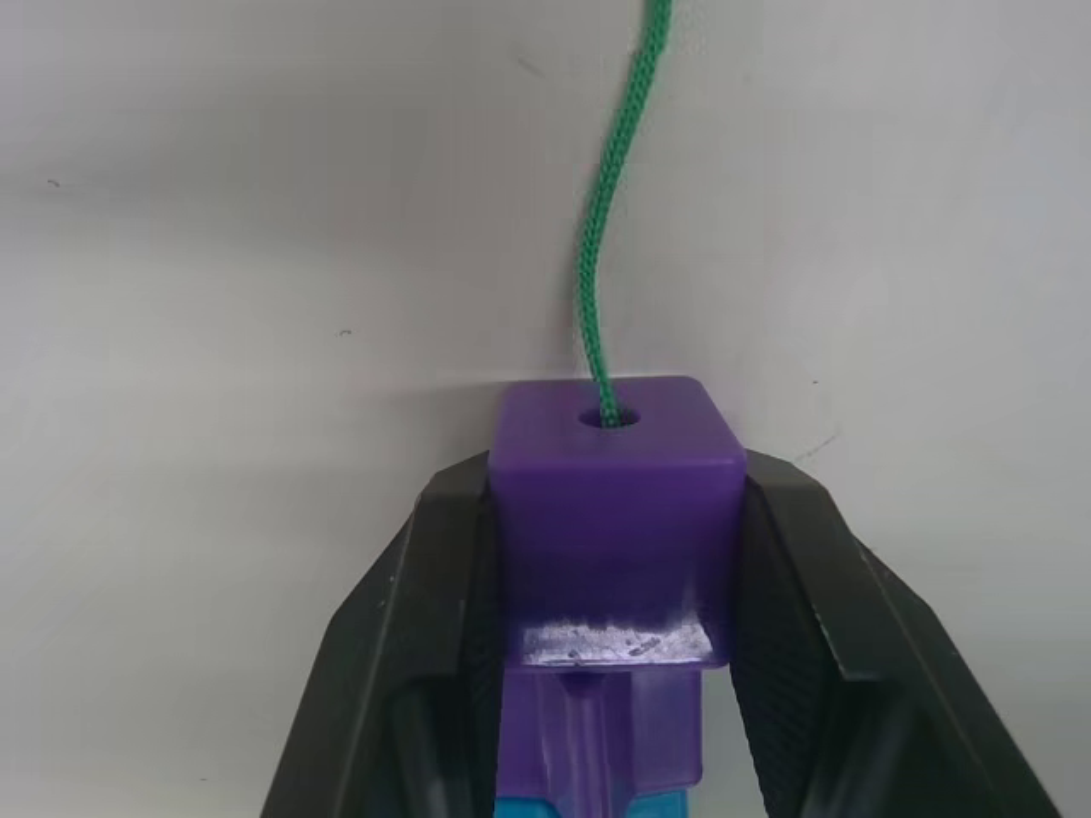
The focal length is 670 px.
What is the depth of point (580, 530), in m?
0.08
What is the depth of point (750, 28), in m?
0.08
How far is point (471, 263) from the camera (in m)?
0.09
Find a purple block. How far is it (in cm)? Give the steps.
Pixel: (619, 518)
Edges: (616, 429), (620, 668)
Size in the image = √((620 − 616)² + (668 − 429)²) = 239 px
Real size ≈ 3.0 cm
Distance = focal length × real size ÷ size in the image = 670 × 3.0 ÷ 239 = 8.4 cm
